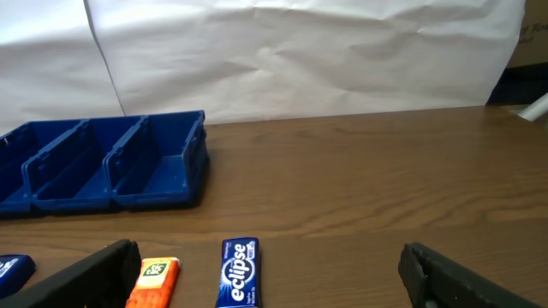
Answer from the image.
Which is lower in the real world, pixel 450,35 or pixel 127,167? pixel 127,167
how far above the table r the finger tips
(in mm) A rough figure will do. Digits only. 171
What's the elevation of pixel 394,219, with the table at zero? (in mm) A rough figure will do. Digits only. 0
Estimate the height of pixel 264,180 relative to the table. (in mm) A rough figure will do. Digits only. 0
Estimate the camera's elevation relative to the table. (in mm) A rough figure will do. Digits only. 248
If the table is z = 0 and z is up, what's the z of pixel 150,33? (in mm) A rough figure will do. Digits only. 195
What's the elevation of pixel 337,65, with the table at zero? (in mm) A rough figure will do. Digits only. 113
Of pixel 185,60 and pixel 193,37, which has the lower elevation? pixel 185,60
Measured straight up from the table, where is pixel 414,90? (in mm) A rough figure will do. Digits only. 47
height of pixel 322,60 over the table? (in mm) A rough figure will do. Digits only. 124
